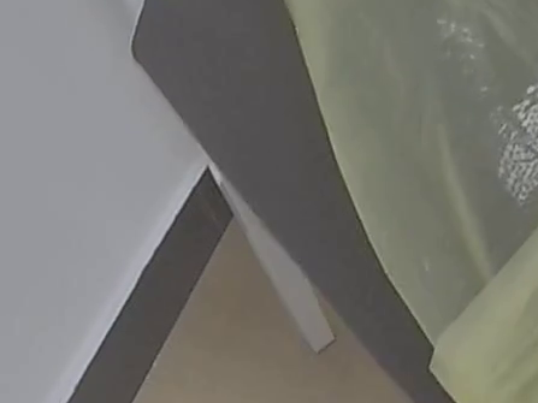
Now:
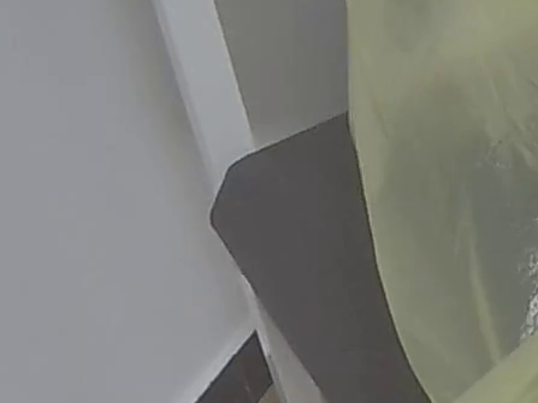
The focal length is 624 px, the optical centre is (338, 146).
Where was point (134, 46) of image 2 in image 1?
out of view
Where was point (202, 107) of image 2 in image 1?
out of view
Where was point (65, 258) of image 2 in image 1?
[3, 116]
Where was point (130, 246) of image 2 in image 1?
[69, 92]
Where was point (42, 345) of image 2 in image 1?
out of view
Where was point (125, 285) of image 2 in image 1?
[71, 133]
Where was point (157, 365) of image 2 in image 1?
[117, 207]
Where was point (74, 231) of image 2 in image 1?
[7, 88]
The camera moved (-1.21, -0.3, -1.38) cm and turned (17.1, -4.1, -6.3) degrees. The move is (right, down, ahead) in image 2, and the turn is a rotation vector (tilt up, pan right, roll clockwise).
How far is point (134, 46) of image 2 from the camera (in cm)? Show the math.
Same point in image 1: out of view, so can't triangulate
Estimated depth ≈ 50.9 cm
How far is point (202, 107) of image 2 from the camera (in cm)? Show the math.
Same point in image 1: out of view, so can't triangulate
Estimated depth ≈ 31.6 cm
